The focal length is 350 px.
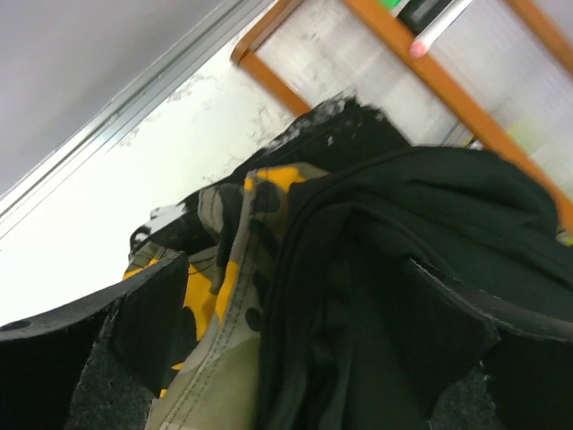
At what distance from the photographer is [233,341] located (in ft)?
0.57

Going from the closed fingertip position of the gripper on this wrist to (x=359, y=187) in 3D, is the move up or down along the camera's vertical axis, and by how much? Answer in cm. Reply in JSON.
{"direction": "up", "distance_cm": 3.3}

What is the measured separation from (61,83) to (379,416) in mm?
359

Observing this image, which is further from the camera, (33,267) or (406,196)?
(33,267)

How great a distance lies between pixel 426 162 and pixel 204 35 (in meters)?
0.35

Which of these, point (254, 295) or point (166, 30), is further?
point (166, 30)

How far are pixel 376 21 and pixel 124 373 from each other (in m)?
0.30

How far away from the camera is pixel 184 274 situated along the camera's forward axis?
145 mm

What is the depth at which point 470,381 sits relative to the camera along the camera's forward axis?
0.271 ft

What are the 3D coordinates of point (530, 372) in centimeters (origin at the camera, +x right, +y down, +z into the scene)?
(4.2, 2.8, 6.2)

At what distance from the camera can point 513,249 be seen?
0.18m

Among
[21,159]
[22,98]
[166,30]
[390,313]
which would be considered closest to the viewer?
[390,313]

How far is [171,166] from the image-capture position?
0.39 metres

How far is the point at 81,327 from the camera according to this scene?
7.6 cm

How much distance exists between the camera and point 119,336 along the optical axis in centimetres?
9.1

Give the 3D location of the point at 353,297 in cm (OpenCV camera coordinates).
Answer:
(2.9, 3.8, 16.4)

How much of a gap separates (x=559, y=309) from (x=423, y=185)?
3.82 inches

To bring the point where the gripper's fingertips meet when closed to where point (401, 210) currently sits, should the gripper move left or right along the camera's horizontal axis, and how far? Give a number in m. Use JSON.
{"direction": "right", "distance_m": 0.056}

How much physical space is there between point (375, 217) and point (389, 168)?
30 mm

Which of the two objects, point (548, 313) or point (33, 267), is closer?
point (548, 313)

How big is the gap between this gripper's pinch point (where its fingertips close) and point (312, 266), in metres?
0.02

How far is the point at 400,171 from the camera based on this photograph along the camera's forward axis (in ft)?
0.58

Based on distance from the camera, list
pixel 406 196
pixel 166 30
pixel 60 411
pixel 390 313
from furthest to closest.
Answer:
1. pixel 166 30
2. pixel 406 196
3. pixel 390 313
4. pixel 60 411

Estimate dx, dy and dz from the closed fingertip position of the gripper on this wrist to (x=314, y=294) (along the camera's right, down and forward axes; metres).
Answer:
(0.012, 0.017, 0.011)

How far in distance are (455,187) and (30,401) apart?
19.0 cm

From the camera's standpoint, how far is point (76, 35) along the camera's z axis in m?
0.29

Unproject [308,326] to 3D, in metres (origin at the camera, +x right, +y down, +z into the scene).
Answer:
(0.008, 0.050, 0.158)
